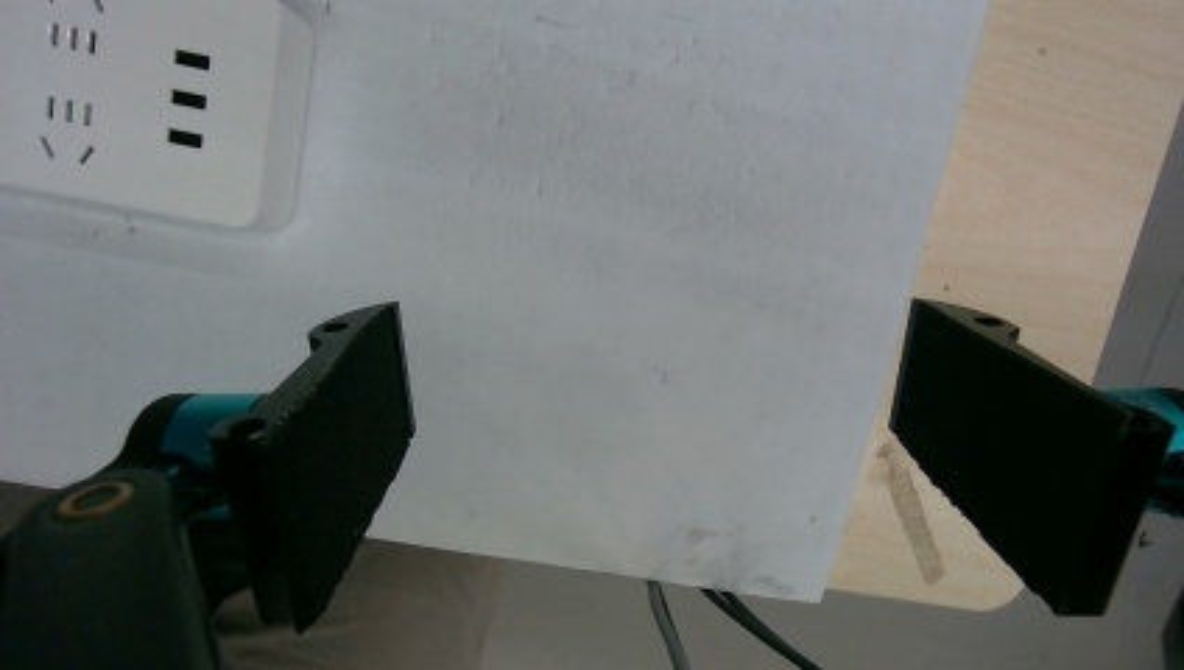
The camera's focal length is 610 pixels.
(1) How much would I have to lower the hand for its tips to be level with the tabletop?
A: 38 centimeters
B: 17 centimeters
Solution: B: 17 centimeters
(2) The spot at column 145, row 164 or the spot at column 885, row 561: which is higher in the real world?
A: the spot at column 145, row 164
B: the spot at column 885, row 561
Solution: A: the spot at column 145, row 164
